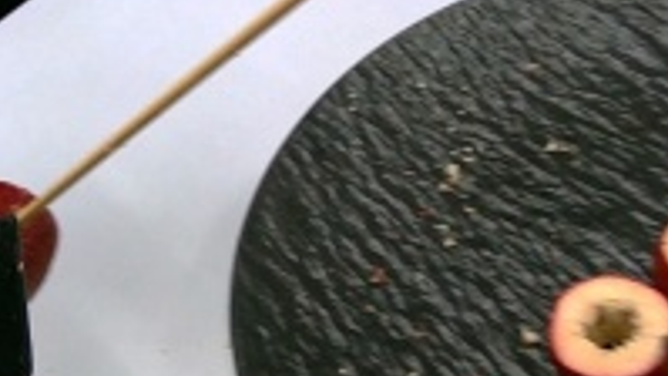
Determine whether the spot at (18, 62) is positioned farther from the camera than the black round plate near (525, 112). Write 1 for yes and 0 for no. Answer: 1
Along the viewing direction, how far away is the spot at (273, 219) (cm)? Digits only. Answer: 23.0
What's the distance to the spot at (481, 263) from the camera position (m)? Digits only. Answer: 0.207
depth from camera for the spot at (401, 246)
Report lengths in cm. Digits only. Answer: 21.8
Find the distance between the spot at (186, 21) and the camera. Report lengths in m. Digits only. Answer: 0.373
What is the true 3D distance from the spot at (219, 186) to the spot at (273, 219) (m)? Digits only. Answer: 0.059
